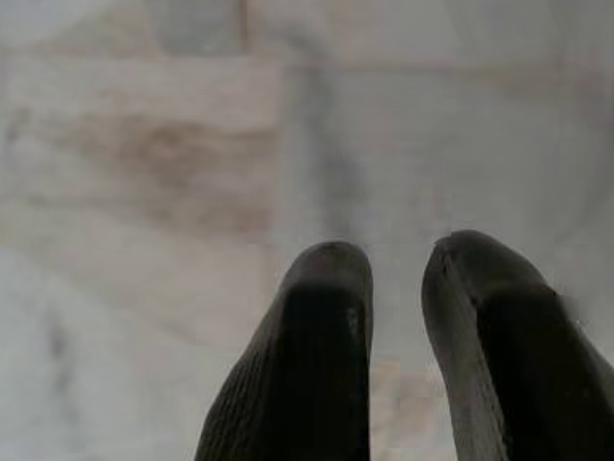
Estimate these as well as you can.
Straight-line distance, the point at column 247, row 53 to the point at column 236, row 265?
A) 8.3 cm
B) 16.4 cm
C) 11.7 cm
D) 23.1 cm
D
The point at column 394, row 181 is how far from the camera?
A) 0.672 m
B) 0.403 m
A
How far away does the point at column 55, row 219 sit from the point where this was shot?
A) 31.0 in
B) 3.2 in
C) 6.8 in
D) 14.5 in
A
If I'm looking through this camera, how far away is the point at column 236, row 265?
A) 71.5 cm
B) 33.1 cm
A
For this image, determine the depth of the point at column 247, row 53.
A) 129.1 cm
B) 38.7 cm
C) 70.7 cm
C
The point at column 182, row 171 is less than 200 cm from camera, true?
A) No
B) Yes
B
